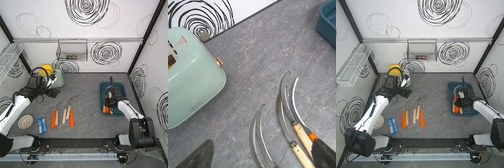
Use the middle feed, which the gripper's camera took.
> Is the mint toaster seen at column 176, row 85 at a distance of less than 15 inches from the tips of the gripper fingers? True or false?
True
